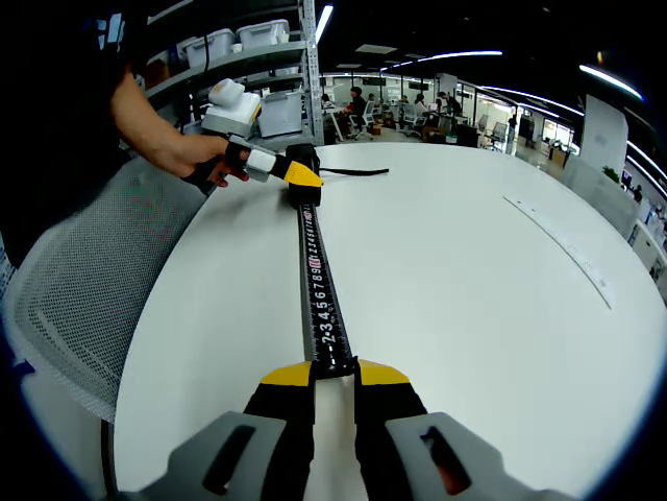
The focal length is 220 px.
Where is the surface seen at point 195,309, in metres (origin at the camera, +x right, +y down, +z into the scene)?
(-0.135, 0.049, 0.175)

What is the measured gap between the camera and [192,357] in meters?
0.137

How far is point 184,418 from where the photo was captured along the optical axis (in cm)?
9.7

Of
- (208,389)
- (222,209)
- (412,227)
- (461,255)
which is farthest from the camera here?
(222,209)

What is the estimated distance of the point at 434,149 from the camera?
591 millimetres

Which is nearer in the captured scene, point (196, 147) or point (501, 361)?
point (501, 361)

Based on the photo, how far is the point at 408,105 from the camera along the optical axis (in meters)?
4.004

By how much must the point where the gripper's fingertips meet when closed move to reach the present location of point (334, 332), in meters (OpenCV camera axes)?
(-0.006, -0.014, 0.011)

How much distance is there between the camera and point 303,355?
5.64 inches

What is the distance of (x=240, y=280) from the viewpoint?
20.3 centimetres

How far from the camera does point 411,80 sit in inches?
174.54

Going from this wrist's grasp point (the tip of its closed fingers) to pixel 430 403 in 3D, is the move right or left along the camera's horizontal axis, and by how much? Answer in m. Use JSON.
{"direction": "right", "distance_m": 0.055}

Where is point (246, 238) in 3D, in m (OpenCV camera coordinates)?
(-0.114, -0.025, 0.259)

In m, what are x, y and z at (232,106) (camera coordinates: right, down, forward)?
(-0.141, -0.204, 0.222)

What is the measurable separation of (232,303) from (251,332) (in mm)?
40

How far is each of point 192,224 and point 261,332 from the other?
0.260m

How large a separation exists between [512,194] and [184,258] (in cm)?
59.1

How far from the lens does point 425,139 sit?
3.853 meters

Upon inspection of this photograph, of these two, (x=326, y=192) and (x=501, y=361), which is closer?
(x=501, y=361)

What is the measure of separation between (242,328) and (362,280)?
111mm

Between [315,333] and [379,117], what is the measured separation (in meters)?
6.149

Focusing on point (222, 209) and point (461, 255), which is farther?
point (222, 209)

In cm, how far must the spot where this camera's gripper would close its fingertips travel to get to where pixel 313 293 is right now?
5.9

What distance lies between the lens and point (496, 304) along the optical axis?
15.9 centimetres

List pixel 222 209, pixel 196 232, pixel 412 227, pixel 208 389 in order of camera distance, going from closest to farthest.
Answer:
pixel 208 389 → pixel 412 227 → pixel 196 232 → pixel 222 209

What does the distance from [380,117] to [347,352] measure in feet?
20.084

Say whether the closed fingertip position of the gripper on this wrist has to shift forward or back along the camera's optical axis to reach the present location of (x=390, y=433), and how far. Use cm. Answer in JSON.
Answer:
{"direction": "back", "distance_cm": 7.7}
